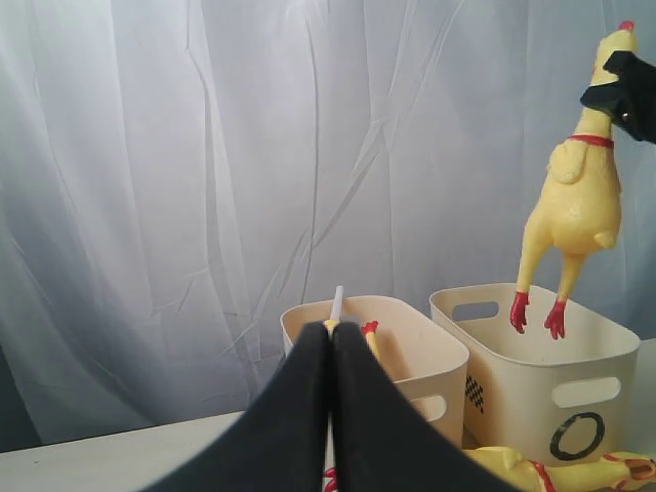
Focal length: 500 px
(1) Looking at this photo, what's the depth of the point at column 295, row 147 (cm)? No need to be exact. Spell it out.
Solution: seventy-nine centimetres
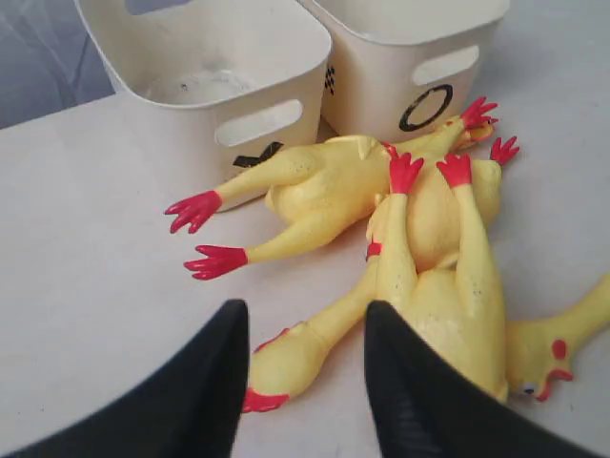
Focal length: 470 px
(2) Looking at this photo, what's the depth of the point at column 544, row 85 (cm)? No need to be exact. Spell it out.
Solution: sixty centimetres
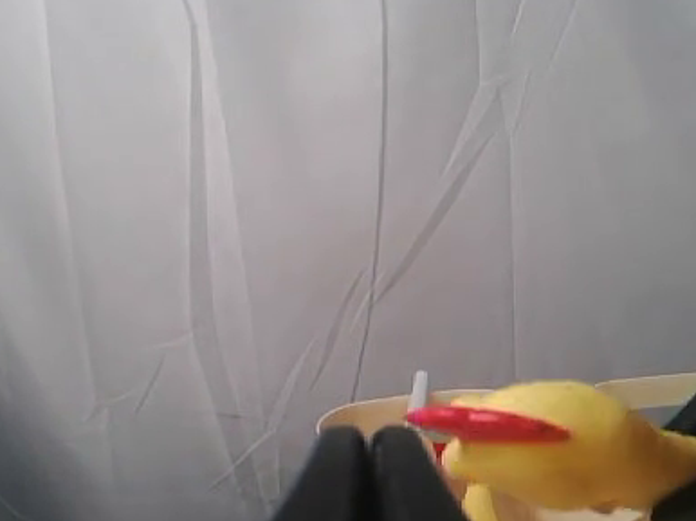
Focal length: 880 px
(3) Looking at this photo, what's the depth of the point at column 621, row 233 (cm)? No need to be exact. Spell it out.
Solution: eighty-six centimetres
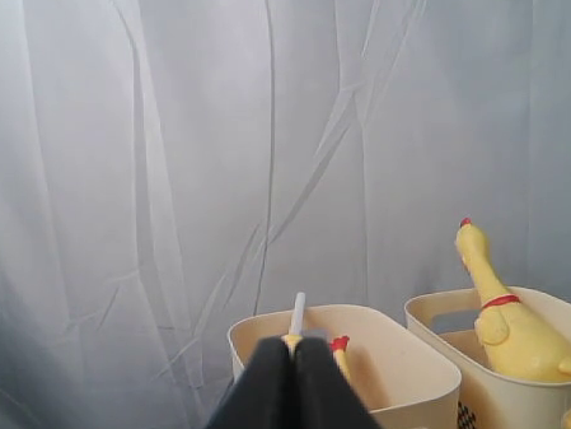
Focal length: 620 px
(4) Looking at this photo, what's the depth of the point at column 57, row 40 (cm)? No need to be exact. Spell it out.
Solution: seventy-three centimetres
